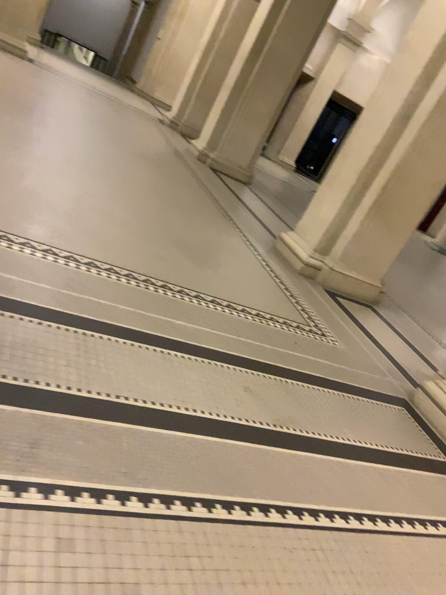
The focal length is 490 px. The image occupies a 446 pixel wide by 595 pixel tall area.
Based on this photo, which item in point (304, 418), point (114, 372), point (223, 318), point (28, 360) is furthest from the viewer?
point (223, 318)

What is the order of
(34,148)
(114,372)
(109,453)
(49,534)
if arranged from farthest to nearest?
(34,148), (114,372), (109,453), (49,534)

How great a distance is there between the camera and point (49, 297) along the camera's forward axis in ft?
8.11

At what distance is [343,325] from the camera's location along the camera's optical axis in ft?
14.1

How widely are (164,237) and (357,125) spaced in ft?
7.50

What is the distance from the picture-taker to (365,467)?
244 centimetres

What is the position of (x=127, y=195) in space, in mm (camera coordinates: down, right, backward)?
(-911, -899, -4699)

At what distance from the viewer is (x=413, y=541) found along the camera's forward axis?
210cm

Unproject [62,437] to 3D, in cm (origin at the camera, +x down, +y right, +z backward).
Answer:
(51, -55, -172)

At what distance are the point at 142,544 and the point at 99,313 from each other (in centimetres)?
132

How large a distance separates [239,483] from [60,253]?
5.76ft

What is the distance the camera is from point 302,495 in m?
2.05

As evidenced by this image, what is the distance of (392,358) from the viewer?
4.20 meters

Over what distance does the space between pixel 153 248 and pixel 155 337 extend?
1.28 m

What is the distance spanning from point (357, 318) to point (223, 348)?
223cm

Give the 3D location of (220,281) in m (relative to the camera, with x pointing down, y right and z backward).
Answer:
(-0.08, -0.01, -3.88)

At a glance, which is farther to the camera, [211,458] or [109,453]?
[211,458]

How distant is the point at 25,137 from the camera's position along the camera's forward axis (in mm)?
4742

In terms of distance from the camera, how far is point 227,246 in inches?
188

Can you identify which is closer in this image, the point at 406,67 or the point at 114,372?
the point at 114,372

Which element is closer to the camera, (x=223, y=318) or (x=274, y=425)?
(x=274, y=425)

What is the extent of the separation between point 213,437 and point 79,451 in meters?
0.64

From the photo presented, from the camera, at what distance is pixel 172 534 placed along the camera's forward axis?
1.56 m
